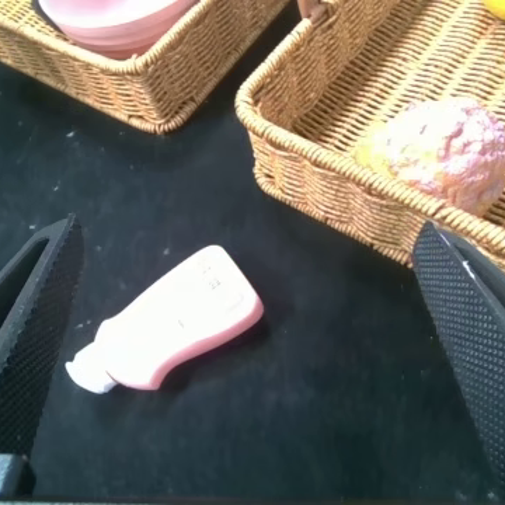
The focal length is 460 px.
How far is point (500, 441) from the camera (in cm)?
8.4
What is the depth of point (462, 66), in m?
0.31
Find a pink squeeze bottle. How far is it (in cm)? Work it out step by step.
Position in the image: (199, 306)
Endpoints: (82, 387), (243, 276)
Size in the image = sqrt((243 - 82)**2 + (387 - 276)**2) = 196 px
Actual size ~ 11.1 cm
Depth = focal length * actual size / size in the image = 460 * 11.1 / 196 = 26.1 cm
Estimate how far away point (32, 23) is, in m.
0.48
